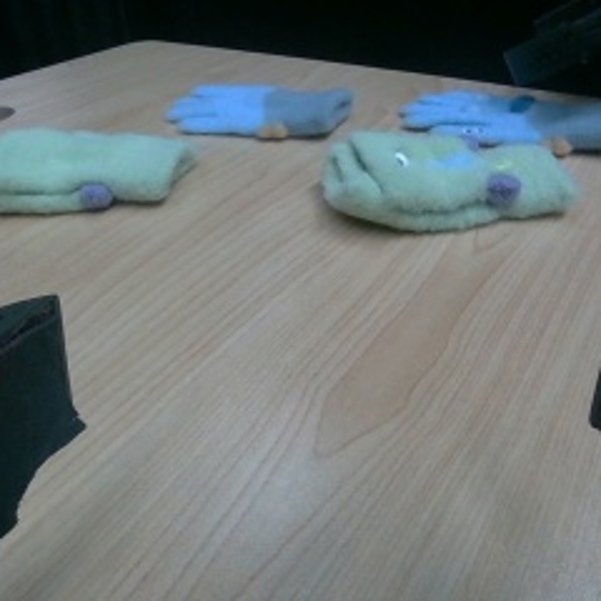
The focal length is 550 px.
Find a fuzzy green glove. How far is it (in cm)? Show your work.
Location: (411, 181)
Edge pixels: (324, 176), (576, 194)
Size in the image = √((576 − 324)² + (194 − 176)²) = 253 px
True size ≈ 11.7 cm
Distance from the camera = focal length × true size ÷ size in the image = 550 × 11.7 ÷ 253 = 25.4 cm
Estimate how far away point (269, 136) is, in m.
0.348
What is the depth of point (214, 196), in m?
0.289
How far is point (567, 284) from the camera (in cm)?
21.4
